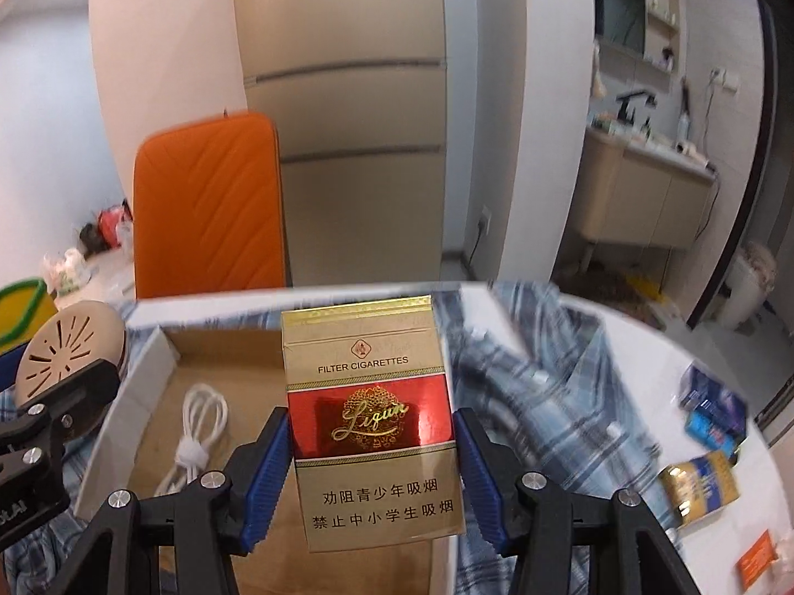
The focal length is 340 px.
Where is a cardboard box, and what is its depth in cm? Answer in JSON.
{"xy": [405, 580], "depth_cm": 15.5}
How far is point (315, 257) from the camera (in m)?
1.04
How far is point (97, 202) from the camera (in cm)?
214.8
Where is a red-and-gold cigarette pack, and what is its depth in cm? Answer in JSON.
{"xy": [368, 403], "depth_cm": 10.9}
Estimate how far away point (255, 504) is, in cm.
7.0
